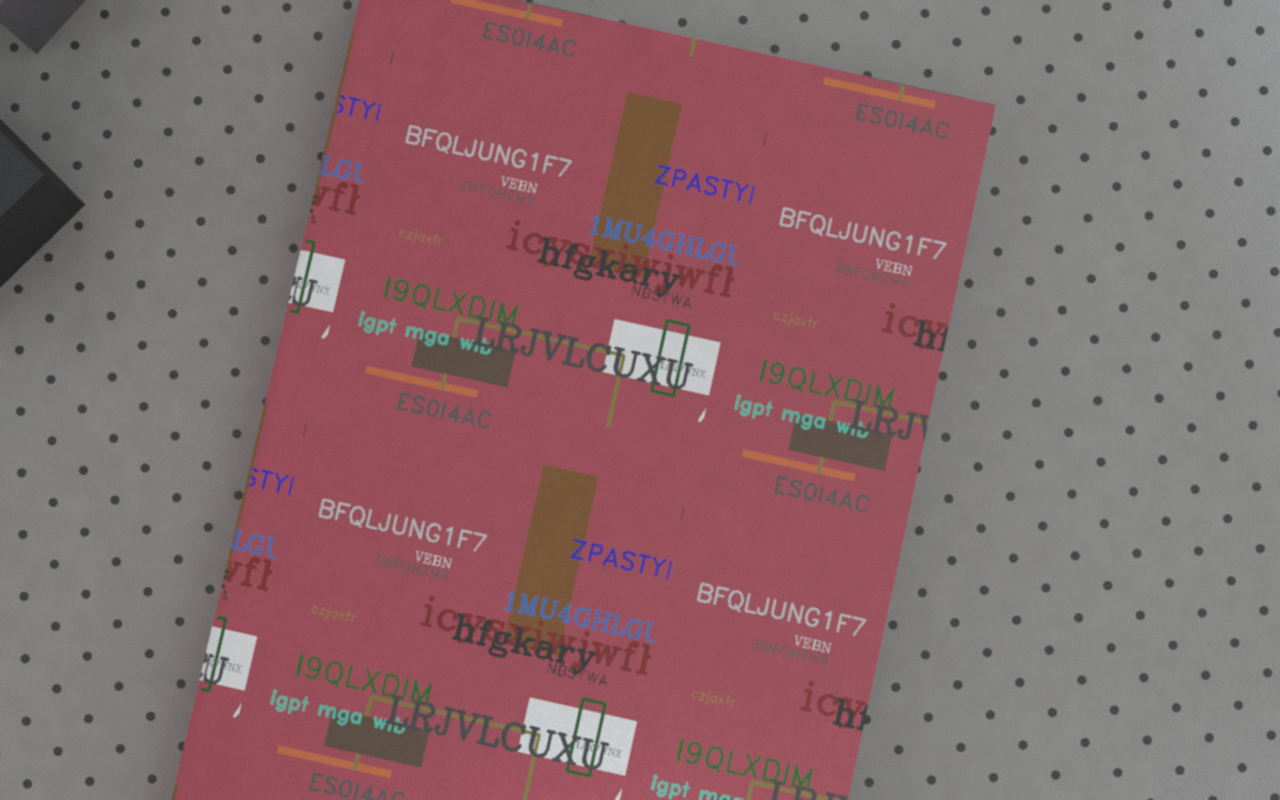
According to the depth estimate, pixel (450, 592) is 0.596 m from the camera.
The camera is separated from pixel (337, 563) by 0.597 m.
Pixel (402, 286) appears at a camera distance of 0.602 m.
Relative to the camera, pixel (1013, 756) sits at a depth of 0.615 m.
